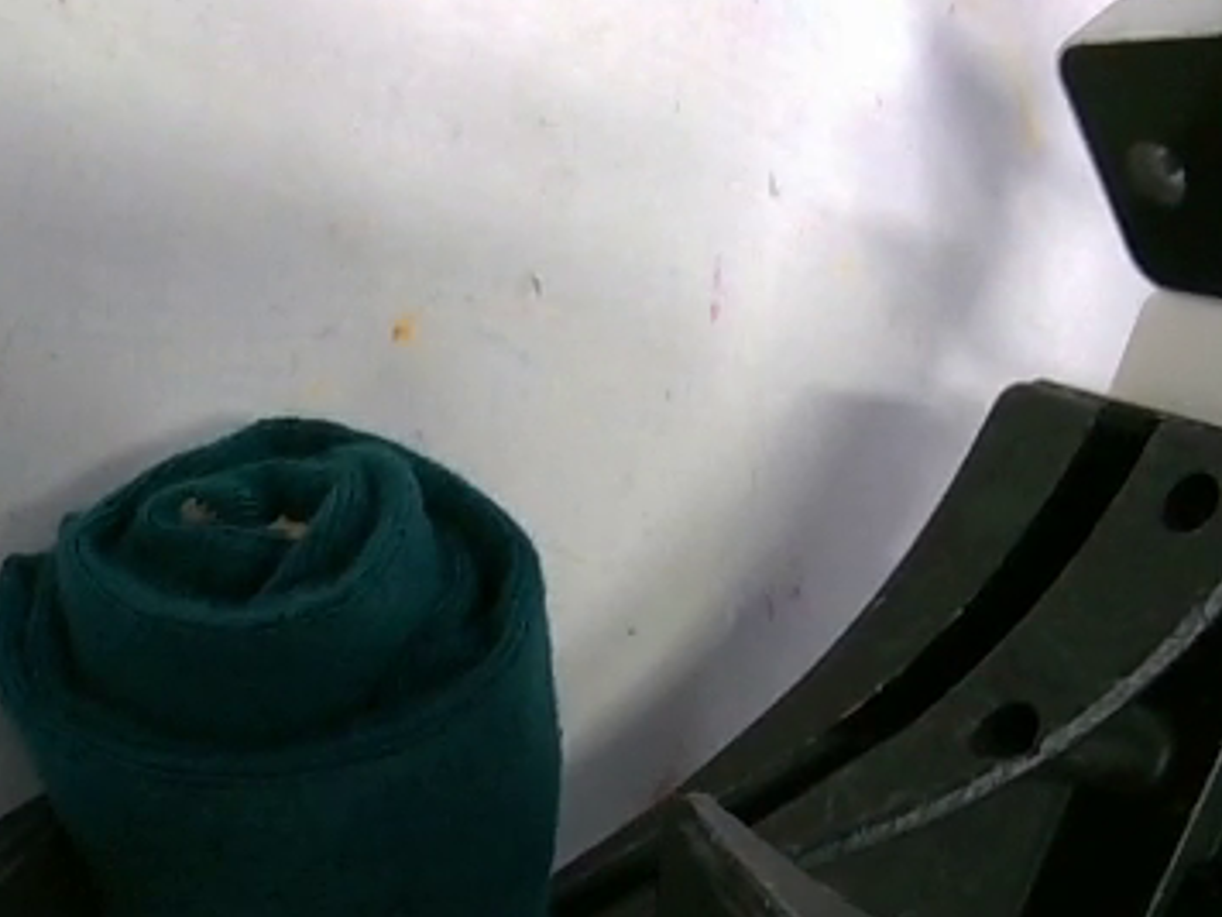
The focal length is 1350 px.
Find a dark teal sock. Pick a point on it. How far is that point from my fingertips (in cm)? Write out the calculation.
Where the fingertips would meet: at (377, 818), depth: about 14.9 cm
Dark teal sock: at (272, 664), depth: about 12.1 cm
Ahead = object depth - fingertip depth = 12.1 - 14.9 = -2.8 cm
Right of the fingertips: about -0.8 cm
Down from the fingertips: about -1.7 cm
Straight-line distance = sqrt(ahead^2 + right^2 + down^2) = sqrt((-2.8)^2 + (-0.8)^2 + (-1.7)^2) = 3.4 cm
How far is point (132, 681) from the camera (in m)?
0.123
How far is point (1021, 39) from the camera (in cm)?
22.9
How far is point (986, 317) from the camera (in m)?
0.245
